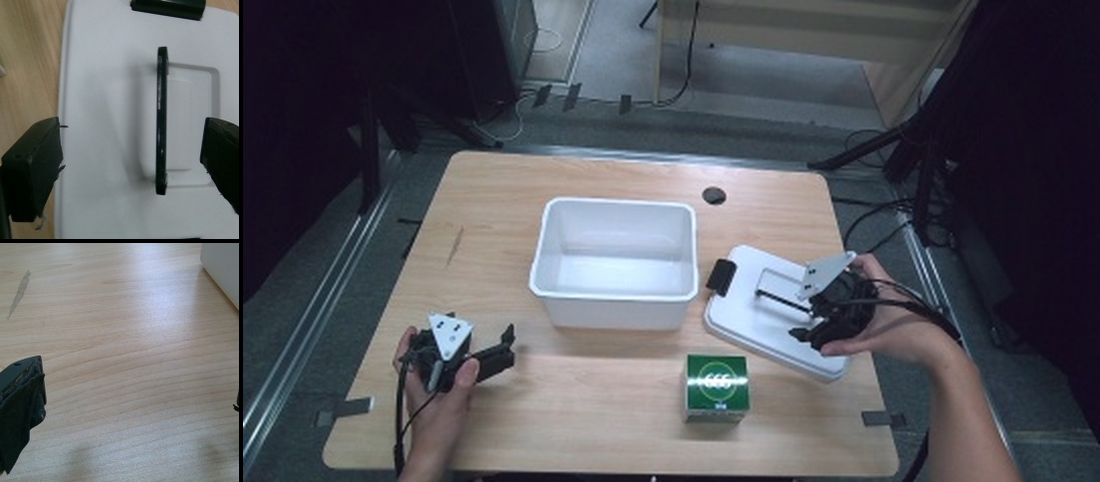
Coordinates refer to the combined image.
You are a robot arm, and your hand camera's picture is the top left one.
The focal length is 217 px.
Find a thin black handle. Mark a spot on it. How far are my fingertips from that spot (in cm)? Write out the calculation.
Where the fingertips would meet: at (131, 132), depth ≈ 11.2 cm
Thin black handle: at (161, 120), depth ≈ 15.1 cm
Ahead = object depth - fingertip depth = 15.1 - 11.2 = 3.9 cm
Right of the fingertips ≈ 2.4 cm
Down from the fingertips ≈ -0.6 cm
Distance = √(ahead² + right² + down²) = √(3.9² + 2.4² + (-0.6)²) = 4.6 cm
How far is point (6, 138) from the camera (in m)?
0.186
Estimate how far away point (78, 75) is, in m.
0.175
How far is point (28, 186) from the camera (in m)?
0.068
